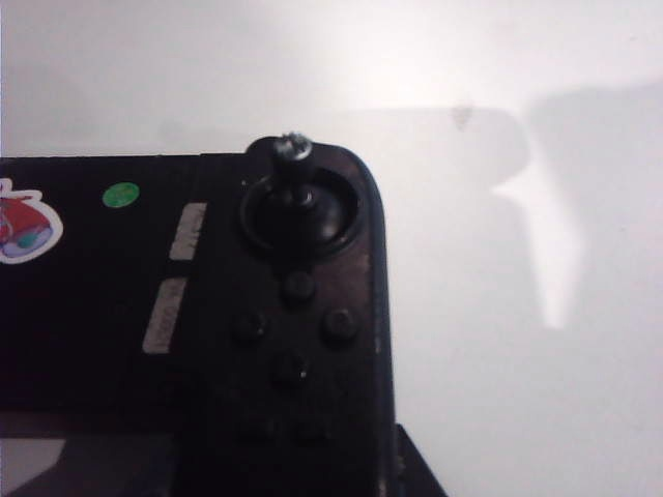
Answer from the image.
1. Teleop check — nudging the hand 8 cm forward, would it still be short of the red-and-white sticker near (31, 227)?
no
2. Is the remote control near (197, 297) sitting left or right of the fingertips? Tell me briefly.
From what I can see, left.
3. For a straight-on approach to the red-and-white sticker near (31, 227), what lateral and vertical repositioning does the gripper need first? Tell me briefly.
7.2 cm left and 2.1 cm up, then it's aligned.
4. From the fingertips, how far forward (along the gripper axis) is the remote control near (197, 297)? Answer in a sentence.
I'd say 1.4 cm.
5. Which direction along the image's vertical axis must the gripper shift to point at the remote control near (197, 297)? Answer in a sentence.
Shift up.
